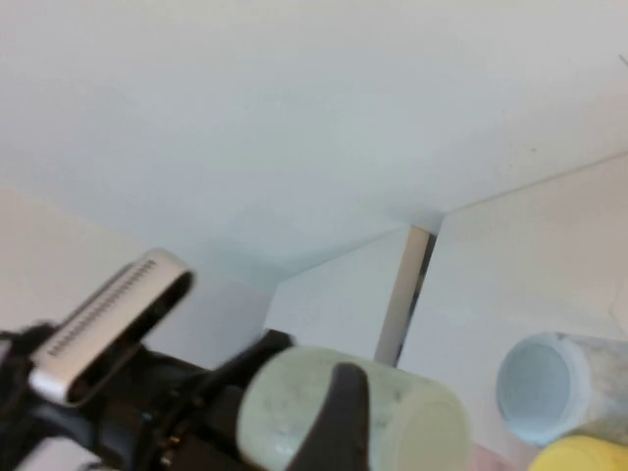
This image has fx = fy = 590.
> Range to the surface at <552, 423>? Answer in a sentence.
In camera coordinates, the surface at <552, 423> has a depth of 285 mm.
> how far apart the surface at <200, 314> and the surface at <607, 103>
Answer in a sentence.
The estimated distance from the surface at <607, 103> to the surface at <200, 314> is 1039 mm.
> The surface at <583, 330> vs the surface at <504, 243>, which is nearer the lens? Answer in a sentence.
Between the surface at <583, 330> and the surface at <504, 243>, the one that comes first in depth is the surface at <583, 330>.
> Please tell me the depth of the surface at <200, 314> as seen from the camera. Answer in a sentence.
Along the camera's viewing axis, the surface at <200, 314> is 1355 mm out.
> Check if the surface at <37, 261> is closer to camera than the surface at <607, 103>.
No.
> How far is the surface at <224, 342> to the surface at <552, 423>? Answer in a sentence.
distance from the surface at <224, 342> to the surface at <552, 423> is roughly 1154 mm
> From where this photo was taken, how far away is the surface at <224, 342>? Answer in a sentence.
From the look of it, the surface at <224, 342> is 1385 mm from the camera.
> How far is the surface at <504, 243> located from the surface at <583, 330>? Answer in a sentence.
The surface at <504, 243> and the surface at <583, 330> sit about 166 mm from each other.
